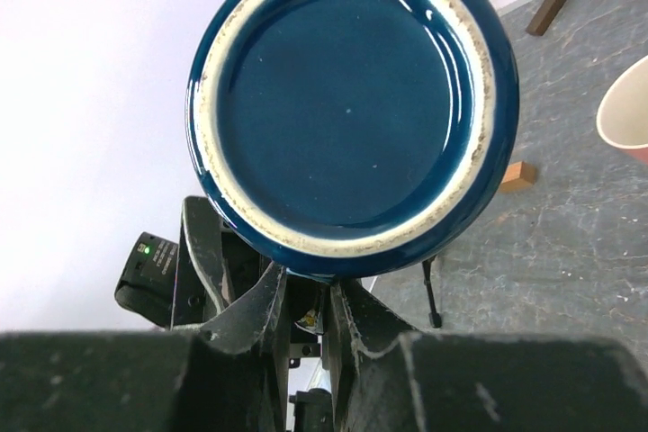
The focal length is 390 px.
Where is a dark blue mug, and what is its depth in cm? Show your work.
Pixel: (354, 94)
Endpoints: (188, 138), (514, 138)
Span in the image = 514 - 188 = 326 px
Physical span ≈ 7.8 cm
Distance from the camera = focal length * physical span / span in the image = 390 * 7.8 / 326 = 9.3 cm
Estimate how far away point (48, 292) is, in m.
0.718
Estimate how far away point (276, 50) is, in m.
0.098
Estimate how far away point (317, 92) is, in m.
0.097
